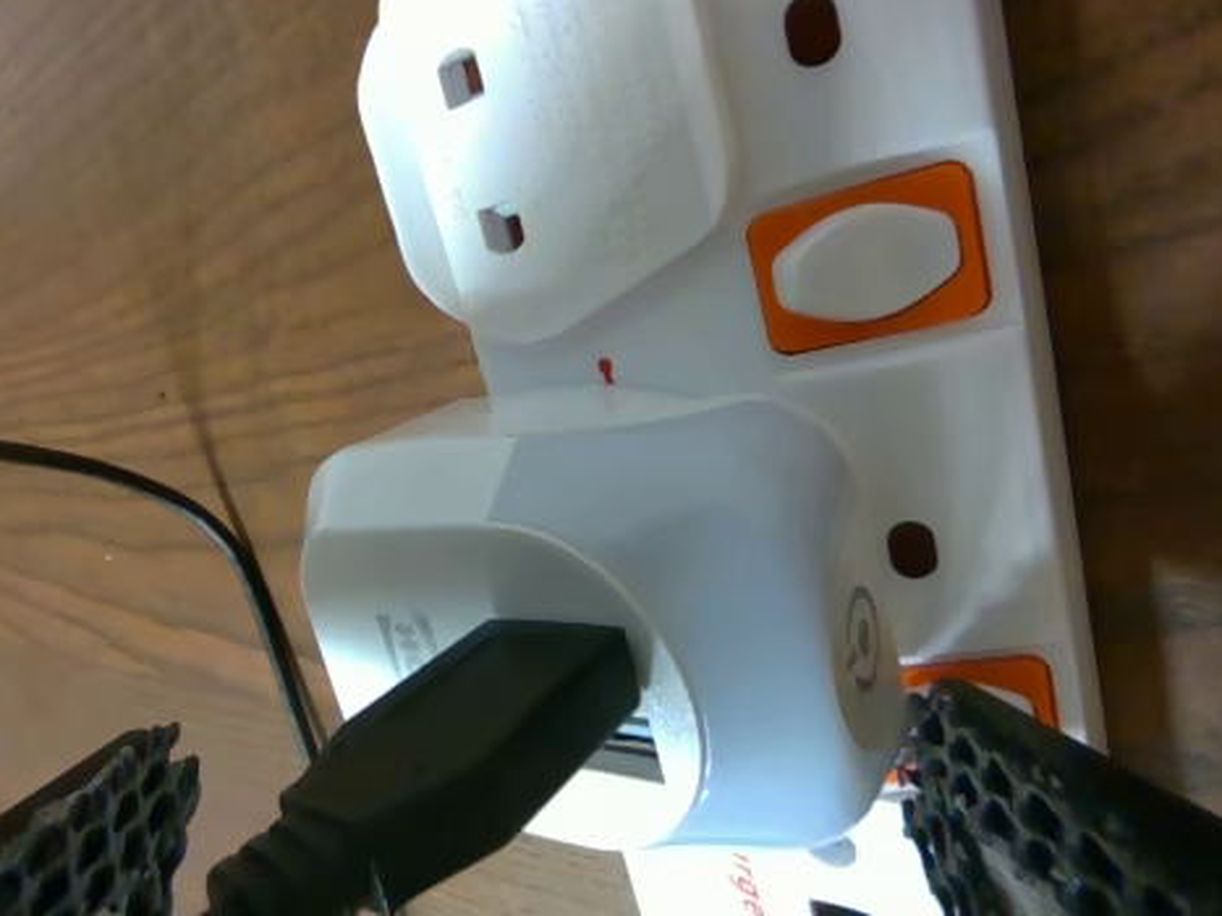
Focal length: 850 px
(1) Is it false that the orange switch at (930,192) sits left of the photo's centre?
Solution: yes
(2) A list of the two items meant to run from left to right was accidentally written right to left. Which item heads that mistaken list, the orange switch or the black connector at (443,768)?
Solution: the orange switch
(3) Comparing closeness to the camera, which of these claims is a mistake: the black connector is nearer or the white plug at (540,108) is nearer?
Solution: the white plug is nearer
(4) Viewing this photo on a small screen that starts at the top and scrolls down, which of the black connector or the white plug comes into view first?
Solution: the white plug
(5) If the only one of the black connector and the white plug left unmoved is the one nearest the lens, is the black connector left unmoved?
Solution: yes
